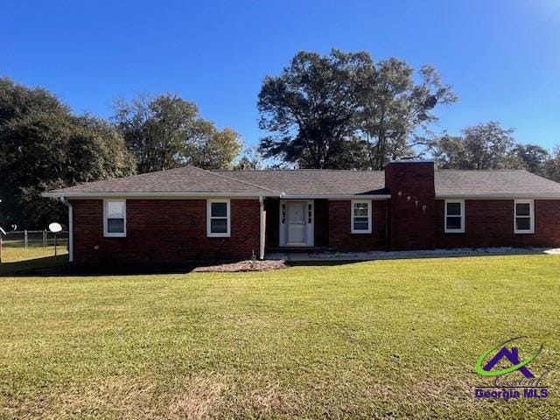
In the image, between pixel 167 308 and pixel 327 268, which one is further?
pixel 327 268

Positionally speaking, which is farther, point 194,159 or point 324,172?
point 194,159

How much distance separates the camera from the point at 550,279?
27.5 feet

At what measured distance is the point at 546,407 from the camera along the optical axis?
3.23 m

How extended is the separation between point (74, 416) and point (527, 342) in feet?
15.9

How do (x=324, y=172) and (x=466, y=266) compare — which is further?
(x=324, y=172)

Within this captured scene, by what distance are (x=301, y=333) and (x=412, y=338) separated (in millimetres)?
1376

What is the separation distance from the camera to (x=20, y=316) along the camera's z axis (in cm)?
590

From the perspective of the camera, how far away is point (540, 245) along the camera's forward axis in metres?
15.8

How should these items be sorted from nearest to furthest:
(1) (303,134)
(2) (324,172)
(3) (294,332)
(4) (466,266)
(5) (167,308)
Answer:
(3) (294,332), (5) (167,308), (4) (466,266), (2) (324,172), (1) (303,134)

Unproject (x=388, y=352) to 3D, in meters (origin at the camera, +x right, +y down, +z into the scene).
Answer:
(1.21, 1.59, 4.29)

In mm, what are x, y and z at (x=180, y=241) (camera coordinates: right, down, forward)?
(-3351, 1048, 12891)

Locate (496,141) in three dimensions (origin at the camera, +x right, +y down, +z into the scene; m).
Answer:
(25.31, -8.03, 44.66)

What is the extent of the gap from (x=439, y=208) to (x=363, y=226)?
3.23m

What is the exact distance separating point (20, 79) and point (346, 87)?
31.9 meters

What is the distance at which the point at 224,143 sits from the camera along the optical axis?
40.3m

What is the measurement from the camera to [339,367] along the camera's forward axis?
3.90 meters

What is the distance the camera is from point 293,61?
40.0 metres

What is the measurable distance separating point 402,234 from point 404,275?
623 cm

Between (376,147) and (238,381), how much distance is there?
122 feet

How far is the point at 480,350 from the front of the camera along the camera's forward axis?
4.34m

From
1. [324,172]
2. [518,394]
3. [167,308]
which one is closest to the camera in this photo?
[518,394]

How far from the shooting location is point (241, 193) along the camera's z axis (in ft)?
40.9
